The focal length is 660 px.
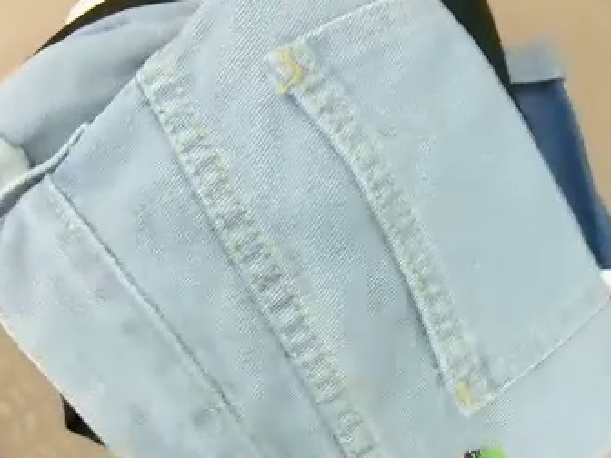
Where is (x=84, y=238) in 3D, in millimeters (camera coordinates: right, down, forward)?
(-67, 3, 192)

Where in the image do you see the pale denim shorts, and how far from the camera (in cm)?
[299,240], 19.3 cm

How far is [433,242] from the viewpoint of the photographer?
19.8 cm

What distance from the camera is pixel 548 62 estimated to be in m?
0.282

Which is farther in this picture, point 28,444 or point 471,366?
point 28,444

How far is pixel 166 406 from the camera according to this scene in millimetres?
200

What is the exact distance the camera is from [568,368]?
8.35 inches

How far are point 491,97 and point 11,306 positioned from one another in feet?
0.550

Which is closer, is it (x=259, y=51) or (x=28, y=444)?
(x=259, y=51)

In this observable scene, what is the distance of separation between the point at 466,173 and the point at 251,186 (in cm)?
6.6

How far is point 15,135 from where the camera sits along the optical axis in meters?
0.201

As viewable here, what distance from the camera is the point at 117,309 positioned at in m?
0.194

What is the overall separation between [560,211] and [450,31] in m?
0.070

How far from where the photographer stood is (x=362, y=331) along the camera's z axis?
7.86 inches

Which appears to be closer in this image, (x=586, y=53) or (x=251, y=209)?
(x=251, y=209)

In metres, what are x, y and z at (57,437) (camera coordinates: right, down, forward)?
(-0.135, 0.112, 0.327)

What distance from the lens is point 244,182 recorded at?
19.0cm

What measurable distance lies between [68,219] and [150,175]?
0.094 ft
